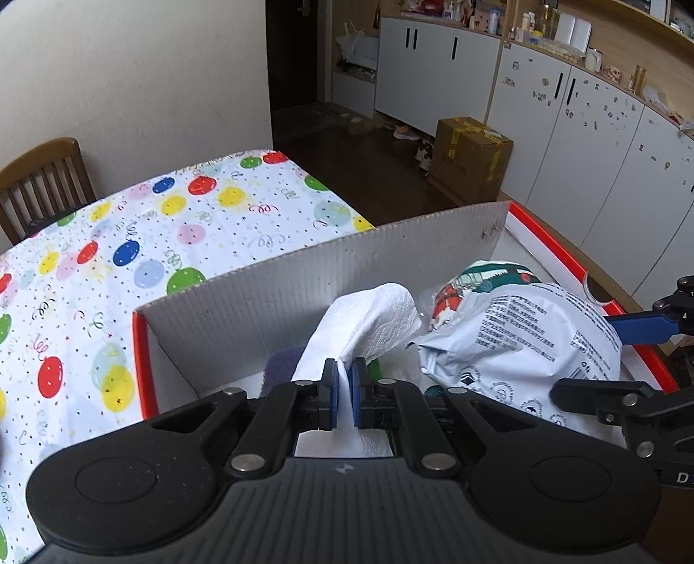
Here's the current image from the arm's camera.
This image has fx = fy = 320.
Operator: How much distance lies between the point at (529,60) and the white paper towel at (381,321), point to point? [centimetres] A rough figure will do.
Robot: about 175 centimetres
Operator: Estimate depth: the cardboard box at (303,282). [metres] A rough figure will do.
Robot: about 0.20 metres
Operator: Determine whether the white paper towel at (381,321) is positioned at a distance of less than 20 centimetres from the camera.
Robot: yes
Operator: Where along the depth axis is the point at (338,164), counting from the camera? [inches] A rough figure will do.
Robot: about 77 inches
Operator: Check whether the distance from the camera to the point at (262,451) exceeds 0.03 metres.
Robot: yes
